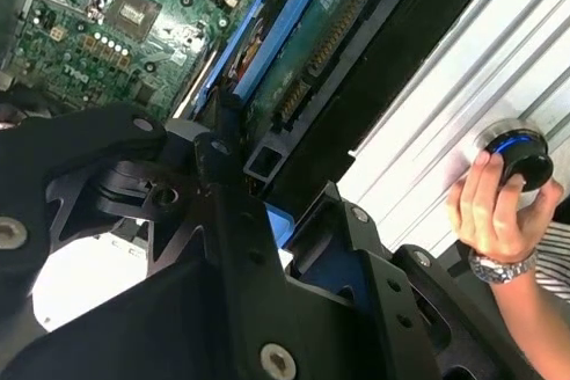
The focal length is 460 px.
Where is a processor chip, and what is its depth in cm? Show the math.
Pixel: (133, 12)
Opposite edges: (113, 2), (152, 25)
Apparent size = √((152 − 113)² + (25 − 2)²) = 45 px
Real size ≈ 4.1 cm
Distance from the camera = focal length × real size ÷ apparent size = 460 × 4.1 ÷ 45 = 41.9 cm
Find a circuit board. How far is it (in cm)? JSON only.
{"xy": [302, 72], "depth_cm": 11.9}
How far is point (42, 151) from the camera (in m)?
0.09
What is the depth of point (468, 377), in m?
0.09
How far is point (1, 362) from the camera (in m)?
0.06
